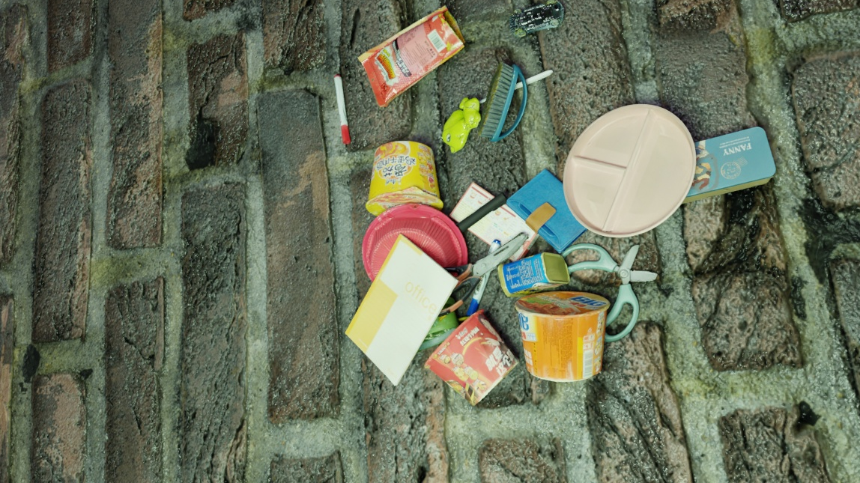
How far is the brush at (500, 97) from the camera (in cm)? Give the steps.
Opposite edges: (518, 66), (492, 141)
Actual size across the line of sight ≈ 14.4 cm
Size in the image = √((518 − 492)² + (141 − 66)²) = 79 px
Focal length ≈ 690 px
Depth = focal length × actual size ÷ size in the image = 690 × 14.4 ÷ 79 = 125.8 cm
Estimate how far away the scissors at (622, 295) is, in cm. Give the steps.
Opposite edges: (575, 244), (624, 337)
Actual size across the line of sight ≈ 17.7 cm
Size in the image = √((624 − 575)² + (337 − 244)²) = 105 px
Depth = focal length × actual size ÷ size in the image = 690 × 17.7 ÷ 105 = 116.3 cm
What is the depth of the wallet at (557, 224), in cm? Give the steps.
Opposite edges: (525, 183), (578, 237)
Actual size across the line of sight ≈ 12.9 cm
Size in the image = √((578 − 525)² + (237 − 183)²) = 76 px
Depth = focal length × actual size ÷ size in the image = 690 × 12.9 ÷ 76 = 117.1 cm
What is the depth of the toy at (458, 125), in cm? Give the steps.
Opposite edges: (478, 99), (447, 145)
Actual size across the line of sight ≈ 10.3 cm
Size in the image = √((478 − 447)² + (145 − 99)²) = 55 px
Depth = focal length × actual size ÷ size in the image = 690 × 10.3 ÷ 55 = 129.2 cm
